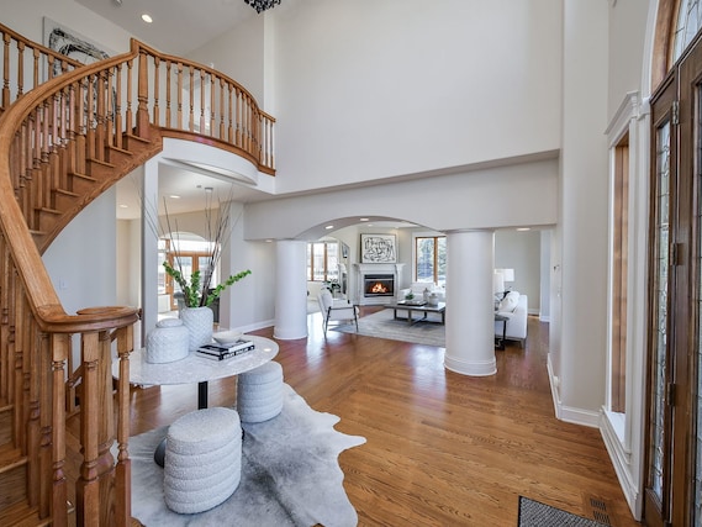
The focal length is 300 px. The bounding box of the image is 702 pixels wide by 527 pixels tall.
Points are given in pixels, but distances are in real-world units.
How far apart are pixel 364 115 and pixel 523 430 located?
3952mm

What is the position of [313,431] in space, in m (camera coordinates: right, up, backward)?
(-0.30, -1.34, -2.42)

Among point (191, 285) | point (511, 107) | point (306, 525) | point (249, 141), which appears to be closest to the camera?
point (306, 525)

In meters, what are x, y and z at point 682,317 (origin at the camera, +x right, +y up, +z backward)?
(1.44, -0.24, -1.32)

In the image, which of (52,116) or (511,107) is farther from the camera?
(511,107)

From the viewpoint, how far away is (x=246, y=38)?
513 centimetres

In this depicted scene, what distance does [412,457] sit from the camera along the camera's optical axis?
2.14 m

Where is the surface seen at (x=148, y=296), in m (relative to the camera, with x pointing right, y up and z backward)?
(-2.20, -0.36, -3.29)

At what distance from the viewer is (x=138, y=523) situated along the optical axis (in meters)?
1.57

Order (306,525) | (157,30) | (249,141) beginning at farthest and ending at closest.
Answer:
1. (157,30)
2. (249,141)
3. (306,525)

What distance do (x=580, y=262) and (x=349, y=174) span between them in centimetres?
285

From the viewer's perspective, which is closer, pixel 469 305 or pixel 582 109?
pixel 582 109

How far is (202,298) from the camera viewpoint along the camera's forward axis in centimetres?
228

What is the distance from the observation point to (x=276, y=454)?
6.97 ft

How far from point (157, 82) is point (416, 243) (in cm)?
779

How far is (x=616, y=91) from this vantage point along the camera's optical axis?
2203 mm

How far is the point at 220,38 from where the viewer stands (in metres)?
5.48

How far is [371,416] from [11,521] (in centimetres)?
222

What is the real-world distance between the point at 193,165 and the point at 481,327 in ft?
13.2

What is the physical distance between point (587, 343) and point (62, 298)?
5.01m

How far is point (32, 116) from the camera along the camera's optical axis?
223 cm

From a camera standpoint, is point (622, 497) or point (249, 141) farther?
point (249, 141)

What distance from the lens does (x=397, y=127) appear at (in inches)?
153
